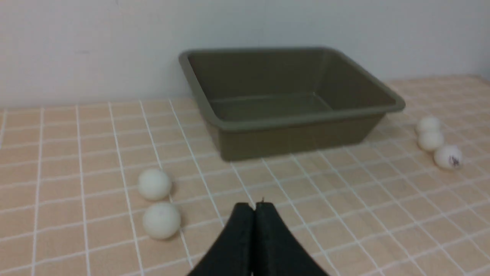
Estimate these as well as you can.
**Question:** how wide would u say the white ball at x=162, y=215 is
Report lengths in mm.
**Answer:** 38 mm.

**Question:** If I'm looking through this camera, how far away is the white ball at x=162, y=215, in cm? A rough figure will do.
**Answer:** 35 cm.

